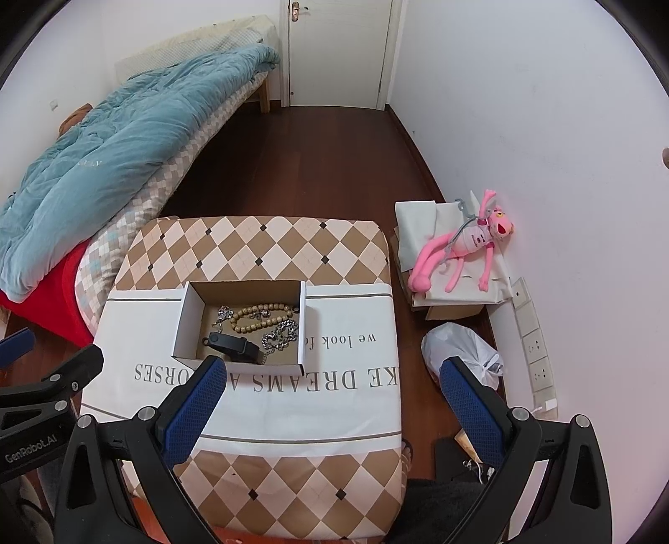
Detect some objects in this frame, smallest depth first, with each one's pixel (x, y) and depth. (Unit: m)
black electronic device: [239, 349], 0.321 m
white cardboard box: [200, 302], 0.384 m
silver chain bracelet: [286, 332], 0.385 m
wooden bead bracelet: [254, 311], 0.396 m
pink panther plush toy: [494, 226], 0.663 m
white plastic bag: [447, 340], 0.744 m

